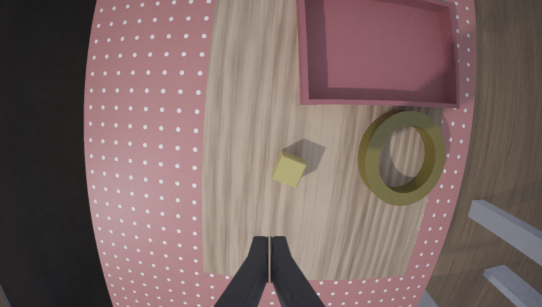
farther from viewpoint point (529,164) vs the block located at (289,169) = Point (529,164)
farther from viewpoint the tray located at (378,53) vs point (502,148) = Point (502,148)
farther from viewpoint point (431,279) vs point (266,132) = Point (431,279)
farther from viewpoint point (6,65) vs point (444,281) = Point (444,281)
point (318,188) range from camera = 28.3 centimetres
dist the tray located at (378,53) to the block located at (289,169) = 16.0 centimetres
